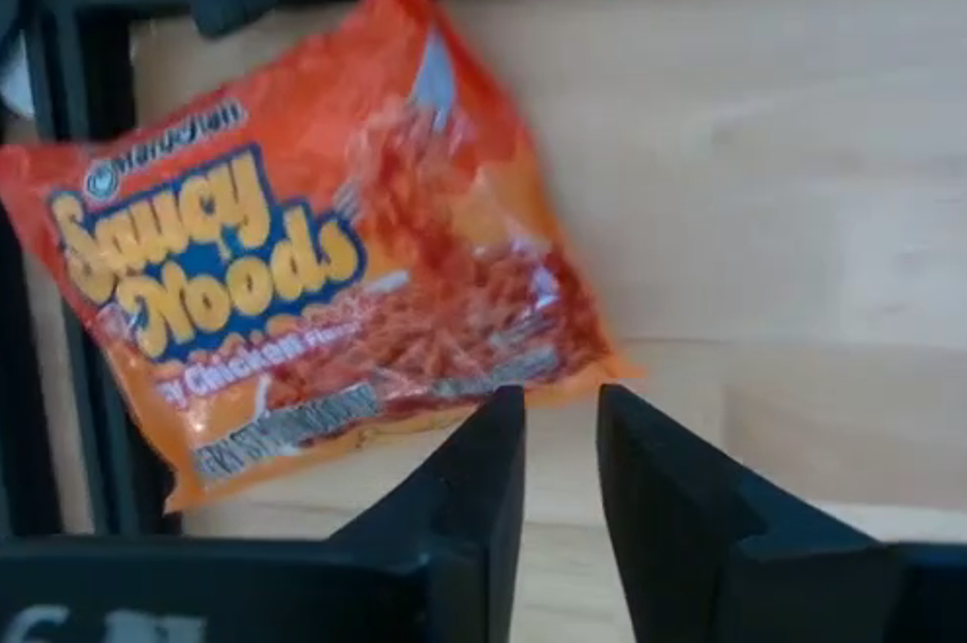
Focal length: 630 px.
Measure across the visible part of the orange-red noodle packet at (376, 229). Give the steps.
True span: about 13.7 cm
Endpoints: (107, 355), (535, 156)
Apparent span = sqrt((535 - 107)^2 + (355 - 156)^2) = 472 px
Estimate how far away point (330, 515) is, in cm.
21.5
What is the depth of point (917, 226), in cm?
16.5
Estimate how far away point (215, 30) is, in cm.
16.9
